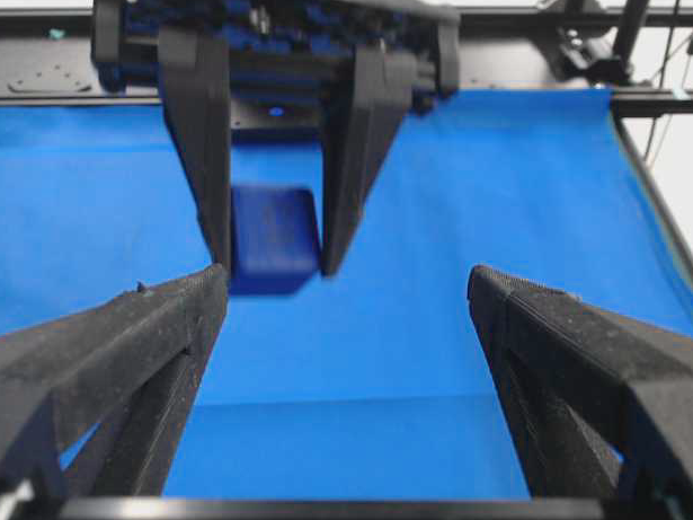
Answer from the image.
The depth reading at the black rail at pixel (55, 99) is 66.8 centimetres.
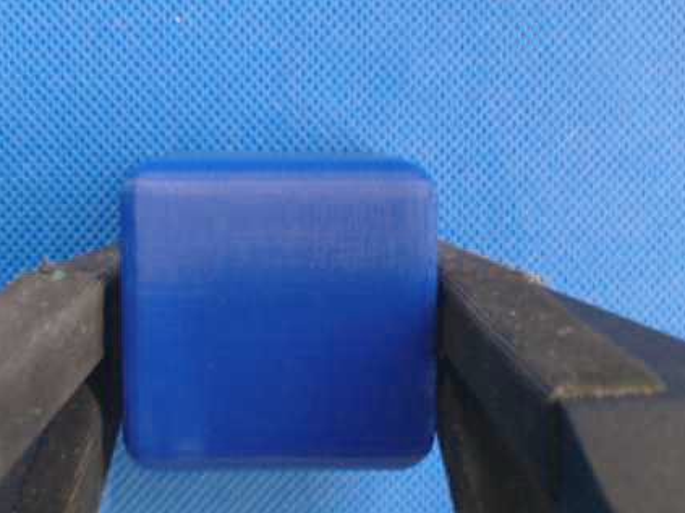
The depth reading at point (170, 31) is 13.6 centimetres.
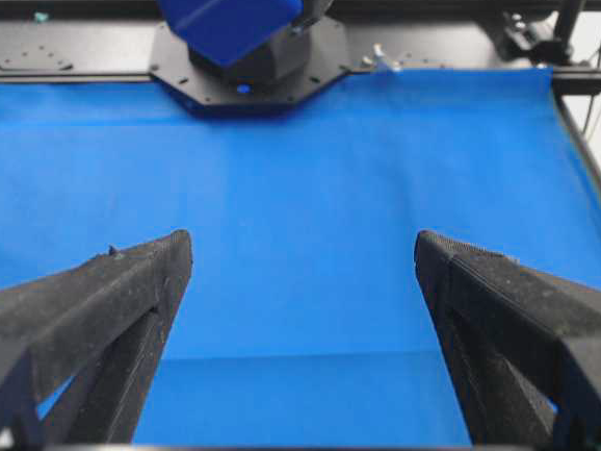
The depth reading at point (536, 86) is 67.0 centimetres.
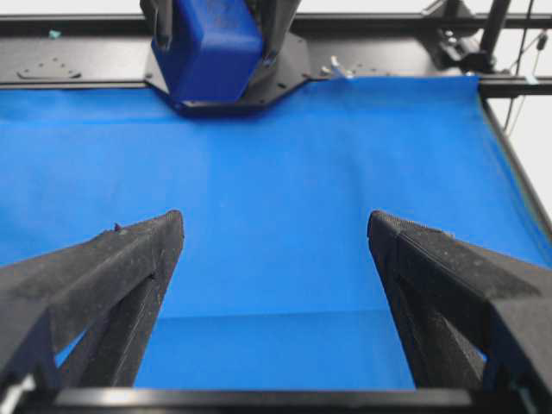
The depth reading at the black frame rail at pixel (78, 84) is 66.8 centimetres.
